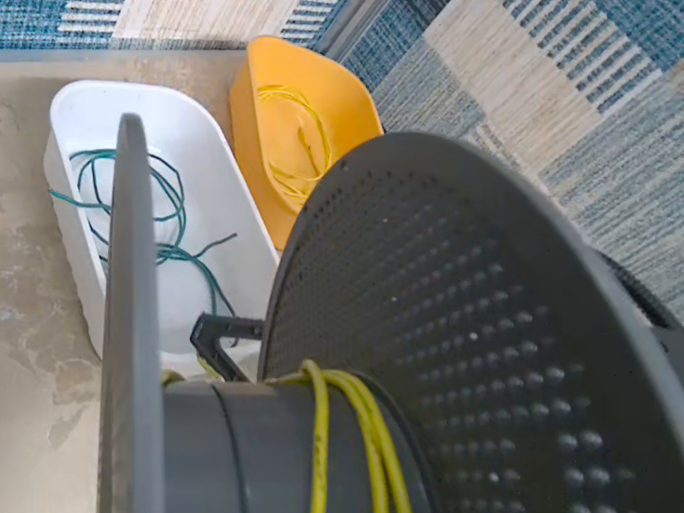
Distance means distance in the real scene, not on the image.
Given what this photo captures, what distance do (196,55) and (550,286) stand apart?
688 mm

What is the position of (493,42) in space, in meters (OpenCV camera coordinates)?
(0.158, -0.232, 0.810)

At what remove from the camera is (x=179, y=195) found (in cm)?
56.9

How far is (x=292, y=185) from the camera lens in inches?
27.05

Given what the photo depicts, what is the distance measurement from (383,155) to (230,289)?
1.356ft

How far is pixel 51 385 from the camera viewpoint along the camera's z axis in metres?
0.403

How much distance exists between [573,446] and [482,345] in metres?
0.022

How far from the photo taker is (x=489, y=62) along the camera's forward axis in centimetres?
81.8

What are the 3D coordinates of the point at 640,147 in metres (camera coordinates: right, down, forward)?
(0.274, -0.102, 0.744)

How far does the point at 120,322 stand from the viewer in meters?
0.089

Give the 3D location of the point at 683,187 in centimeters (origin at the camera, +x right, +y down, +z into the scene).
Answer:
(30.2, -6.2, 72.8)

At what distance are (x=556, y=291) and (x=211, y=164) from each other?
1.591 feet

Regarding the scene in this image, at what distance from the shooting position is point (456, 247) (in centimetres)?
12.9

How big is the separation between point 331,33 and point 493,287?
0.841 metres

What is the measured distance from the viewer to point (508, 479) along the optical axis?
0.375 ft

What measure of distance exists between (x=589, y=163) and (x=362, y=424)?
68.9 centimetres

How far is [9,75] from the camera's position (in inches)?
20.59

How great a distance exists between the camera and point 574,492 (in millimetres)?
103
